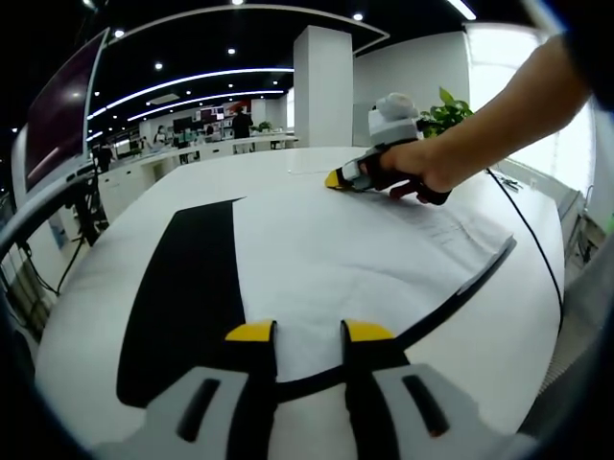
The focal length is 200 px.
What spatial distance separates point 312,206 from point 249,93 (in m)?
6.936

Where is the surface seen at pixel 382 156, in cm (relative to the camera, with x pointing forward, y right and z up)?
(24.1, 9.6, 9.6)

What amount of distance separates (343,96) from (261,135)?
8.120ft

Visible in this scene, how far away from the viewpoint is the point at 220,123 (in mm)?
3946

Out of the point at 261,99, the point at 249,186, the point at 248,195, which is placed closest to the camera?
the point at 248,195

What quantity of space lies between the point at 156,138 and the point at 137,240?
5962mm

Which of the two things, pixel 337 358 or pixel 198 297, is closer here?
pixel 337 358

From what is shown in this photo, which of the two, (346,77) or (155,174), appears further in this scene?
(346,77)

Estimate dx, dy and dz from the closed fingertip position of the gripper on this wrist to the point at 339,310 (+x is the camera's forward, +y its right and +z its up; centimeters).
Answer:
(1.4, 1.7, 0.4)

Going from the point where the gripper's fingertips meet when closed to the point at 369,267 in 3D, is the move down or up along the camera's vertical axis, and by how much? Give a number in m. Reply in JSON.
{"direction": "up", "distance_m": 0.027}

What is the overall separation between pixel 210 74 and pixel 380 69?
12.323ft

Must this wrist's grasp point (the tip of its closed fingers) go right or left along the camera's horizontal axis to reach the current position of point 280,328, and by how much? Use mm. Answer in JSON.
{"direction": "left", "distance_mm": 22}

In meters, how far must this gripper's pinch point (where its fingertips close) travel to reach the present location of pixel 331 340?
0.015

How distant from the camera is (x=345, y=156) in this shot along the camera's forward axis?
75.6cm

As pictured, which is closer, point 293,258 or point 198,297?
point 198,297

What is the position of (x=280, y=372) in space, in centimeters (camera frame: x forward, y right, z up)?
(9.1, -1.6, -7.9)

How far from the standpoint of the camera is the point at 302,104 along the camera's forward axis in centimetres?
252.0

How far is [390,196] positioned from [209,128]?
4.404 metres

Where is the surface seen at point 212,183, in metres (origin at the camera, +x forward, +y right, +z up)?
(0.444, -0.236, 0.113)

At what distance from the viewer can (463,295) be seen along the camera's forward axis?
0.130m

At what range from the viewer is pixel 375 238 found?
20.3 cm

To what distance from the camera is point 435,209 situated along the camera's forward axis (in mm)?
265

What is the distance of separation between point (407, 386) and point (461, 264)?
0.154m

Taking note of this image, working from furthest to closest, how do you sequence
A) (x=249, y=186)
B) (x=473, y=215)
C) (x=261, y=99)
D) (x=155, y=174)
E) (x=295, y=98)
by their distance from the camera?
(x=261, y=99) > (x=295, y=98) > (x=155, y=174) > (x=249, y=186) > (x=473, y=215)

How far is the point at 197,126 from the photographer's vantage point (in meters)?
4.032

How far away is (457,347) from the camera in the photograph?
0.299ft

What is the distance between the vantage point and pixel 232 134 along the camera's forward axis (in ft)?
13.191
